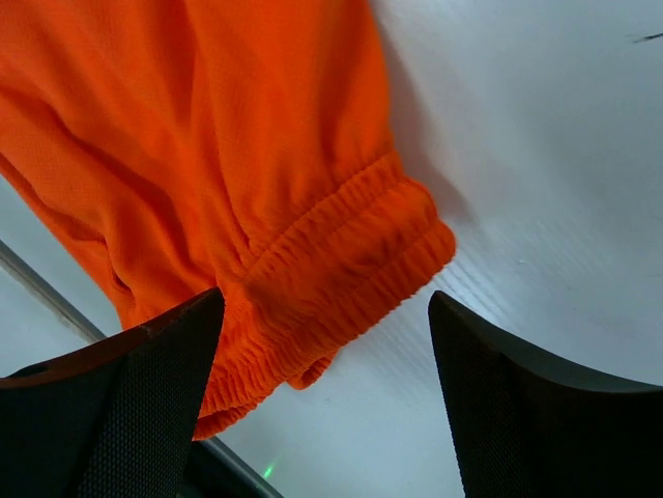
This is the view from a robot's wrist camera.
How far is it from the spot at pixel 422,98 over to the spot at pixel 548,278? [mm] 90
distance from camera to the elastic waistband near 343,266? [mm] 142
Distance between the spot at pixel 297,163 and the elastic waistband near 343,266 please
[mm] 40
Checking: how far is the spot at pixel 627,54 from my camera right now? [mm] 127
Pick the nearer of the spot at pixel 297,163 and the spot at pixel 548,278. spot at pixel 297,163
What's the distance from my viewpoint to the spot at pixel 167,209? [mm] 199
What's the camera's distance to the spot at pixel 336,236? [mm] 143
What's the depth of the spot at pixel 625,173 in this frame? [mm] 142
